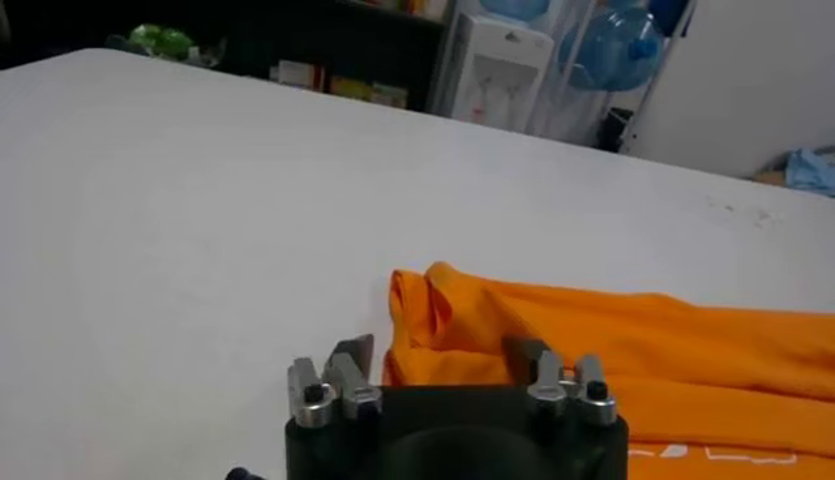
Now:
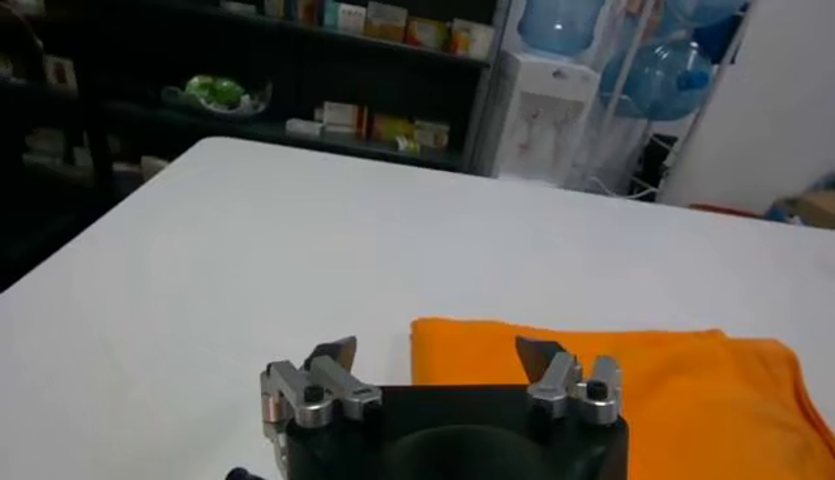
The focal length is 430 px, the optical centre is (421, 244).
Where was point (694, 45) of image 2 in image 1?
[650, 16]
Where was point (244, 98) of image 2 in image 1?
[193, 50]
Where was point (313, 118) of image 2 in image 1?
[269, 76]
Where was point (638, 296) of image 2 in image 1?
[501, 203]
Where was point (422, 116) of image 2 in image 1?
[380, 80]
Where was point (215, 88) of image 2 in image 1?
[163, 38]
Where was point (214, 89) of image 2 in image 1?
[162, 39]
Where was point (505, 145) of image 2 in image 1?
[459, 109]
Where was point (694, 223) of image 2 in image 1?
[595, 159]
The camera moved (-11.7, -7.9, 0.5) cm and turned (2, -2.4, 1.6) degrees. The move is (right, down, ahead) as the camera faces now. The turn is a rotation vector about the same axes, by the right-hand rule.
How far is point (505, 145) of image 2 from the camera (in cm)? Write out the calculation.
In image 1: (459, 109)
Lens distortion: small
With the camera's turn undone = (459, 109) rotated by (-2, 2.4, -1.6) degrees = (473, 124)
Disparity in x = 473 - 505 = -32 px
Pixels from centre = 473 - 421 = 52 px
Depth = (focal length * move right - pixels from centre * move ahead) / disparity = (430 * (-11.7) - 52 * 0.5) / (-32) = (-5031 - 26) / (-32) = -5057 / (-32) = 158.0 cm
